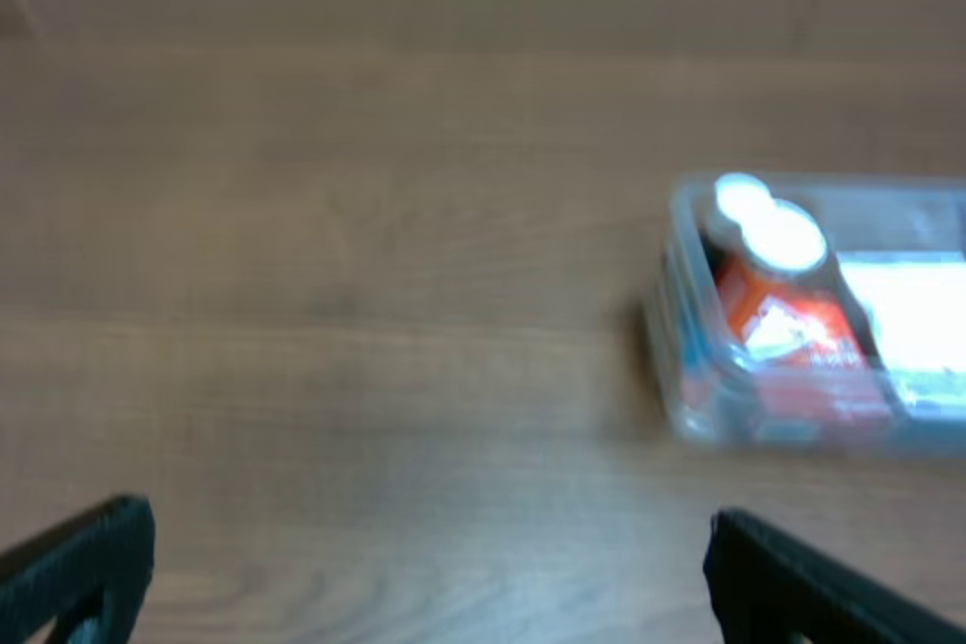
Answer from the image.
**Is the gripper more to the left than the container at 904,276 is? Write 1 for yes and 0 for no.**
1

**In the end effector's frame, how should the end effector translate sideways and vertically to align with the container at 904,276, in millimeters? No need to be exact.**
right 302, then down 61

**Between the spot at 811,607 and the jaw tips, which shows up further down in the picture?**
the spot at 811,607

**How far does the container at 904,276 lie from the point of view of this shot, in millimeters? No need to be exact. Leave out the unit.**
365

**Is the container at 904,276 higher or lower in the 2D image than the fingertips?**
higher

